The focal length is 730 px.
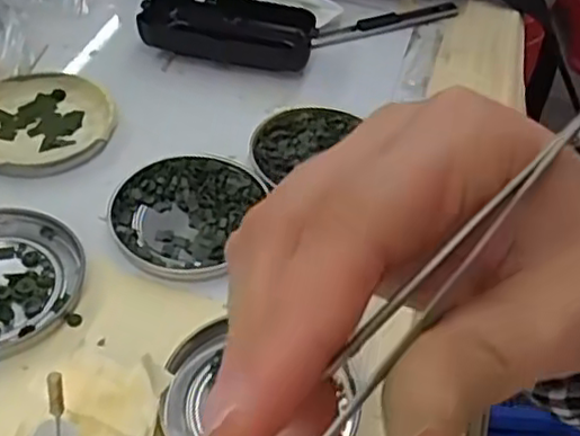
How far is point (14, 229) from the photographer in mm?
358

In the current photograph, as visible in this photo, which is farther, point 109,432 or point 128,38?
point 128,38

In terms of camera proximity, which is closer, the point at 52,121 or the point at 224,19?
the point at 52,121

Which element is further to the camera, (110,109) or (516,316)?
(110,109)

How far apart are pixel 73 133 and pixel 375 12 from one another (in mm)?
242

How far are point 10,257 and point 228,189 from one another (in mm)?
108

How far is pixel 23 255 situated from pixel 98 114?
0.105 m

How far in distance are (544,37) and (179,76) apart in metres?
0.295

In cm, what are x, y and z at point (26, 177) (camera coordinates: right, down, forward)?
(-13.7, -2.2, 38.3)

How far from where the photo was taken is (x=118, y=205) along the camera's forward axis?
371 mm

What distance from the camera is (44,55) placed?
18.46 inches

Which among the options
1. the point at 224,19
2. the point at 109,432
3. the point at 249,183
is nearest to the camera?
the point at 109,432

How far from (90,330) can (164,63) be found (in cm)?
20.3

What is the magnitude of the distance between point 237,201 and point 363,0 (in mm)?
241

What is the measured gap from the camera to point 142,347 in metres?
0.318

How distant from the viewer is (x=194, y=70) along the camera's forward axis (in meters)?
0.462

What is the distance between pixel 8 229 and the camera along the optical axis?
358 mm

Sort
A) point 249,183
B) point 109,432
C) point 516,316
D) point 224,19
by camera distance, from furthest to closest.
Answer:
point 224,19 → point 249,183 → point 109,432 → point 516,316

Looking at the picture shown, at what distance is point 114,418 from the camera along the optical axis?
0.263 metres

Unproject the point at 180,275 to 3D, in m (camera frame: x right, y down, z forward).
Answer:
(-0.051, 0.026, 0.347)

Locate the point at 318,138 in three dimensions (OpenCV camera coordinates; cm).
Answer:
(1.6, -4.6, 41.4)

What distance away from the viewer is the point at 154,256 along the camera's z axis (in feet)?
1.162

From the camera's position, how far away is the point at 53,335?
0.321 m
